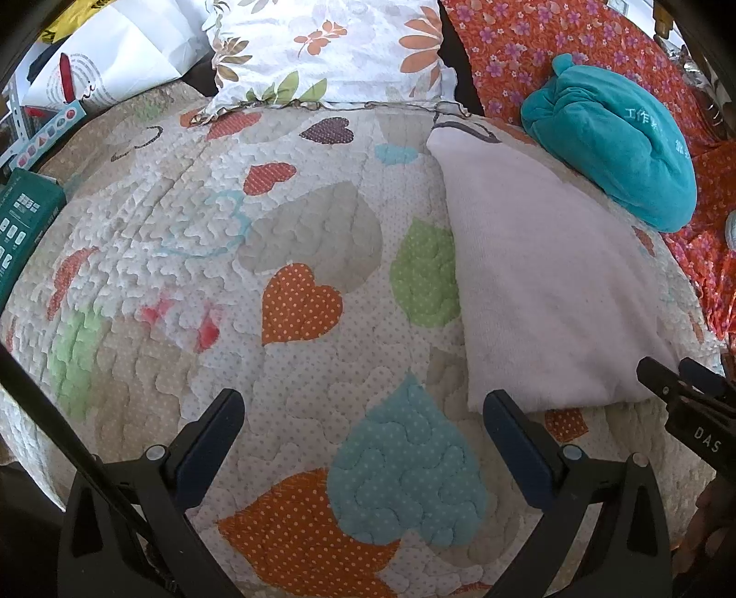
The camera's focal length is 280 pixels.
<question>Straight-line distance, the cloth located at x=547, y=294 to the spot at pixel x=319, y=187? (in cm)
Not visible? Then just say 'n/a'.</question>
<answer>21.5</answer>
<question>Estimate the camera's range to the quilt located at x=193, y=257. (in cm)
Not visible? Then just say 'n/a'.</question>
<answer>19.9</answer>
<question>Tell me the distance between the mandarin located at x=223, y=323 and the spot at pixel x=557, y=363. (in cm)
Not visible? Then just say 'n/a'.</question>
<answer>n/a</answer>
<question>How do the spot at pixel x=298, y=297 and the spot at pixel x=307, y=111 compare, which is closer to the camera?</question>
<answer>spot at pixel x=298, y=297</answer>
